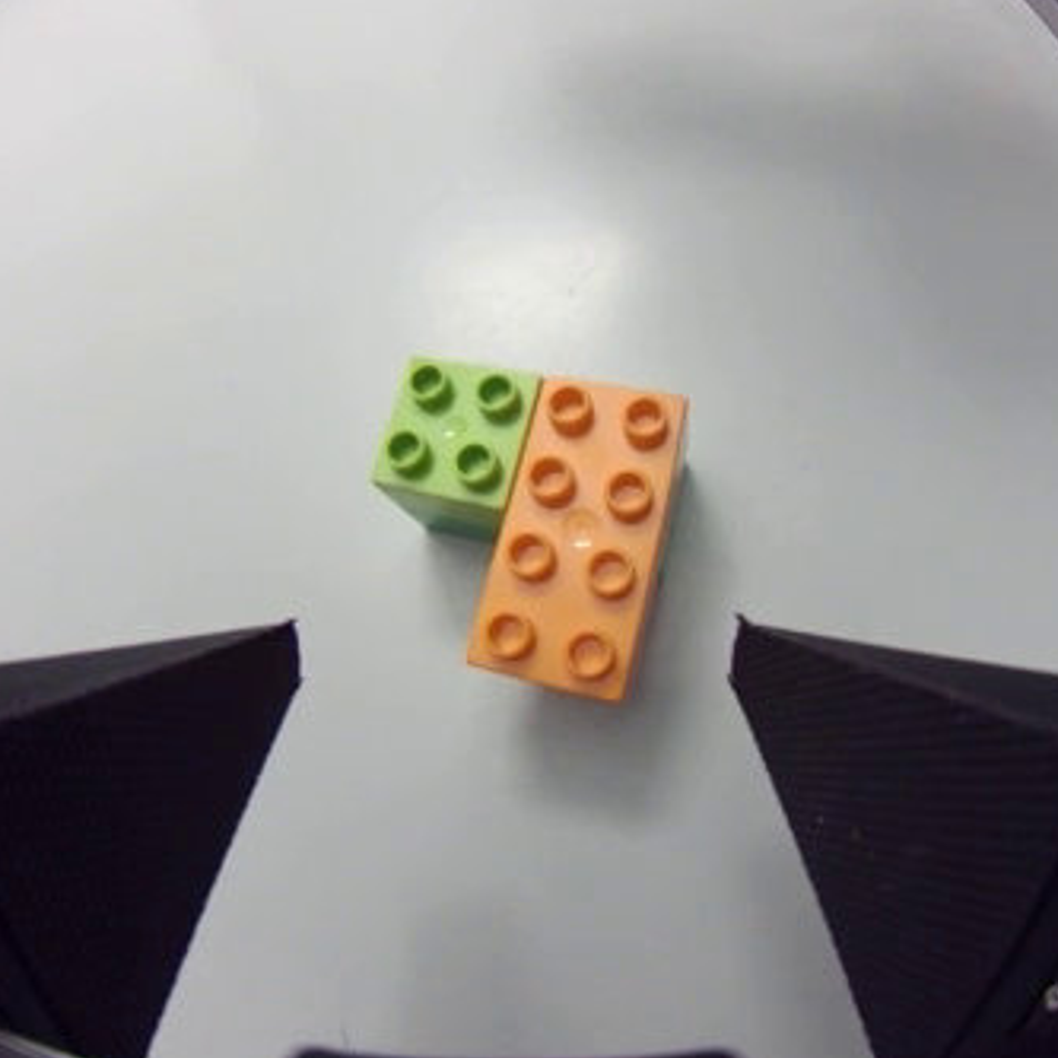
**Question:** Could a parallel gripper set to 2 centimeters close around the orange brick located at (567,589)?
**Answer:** No

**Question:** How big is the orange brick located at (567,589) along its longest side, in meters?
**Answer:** 0.061 meters

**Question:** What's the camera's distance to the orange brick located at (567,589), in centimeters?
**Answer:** 13.6 centimeters

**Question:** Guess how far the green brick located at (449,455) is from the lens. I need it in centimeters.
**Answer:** 15.2 centimeters

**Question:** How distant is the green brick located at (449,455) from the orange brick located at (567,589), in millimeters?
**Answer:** 38 millimeters

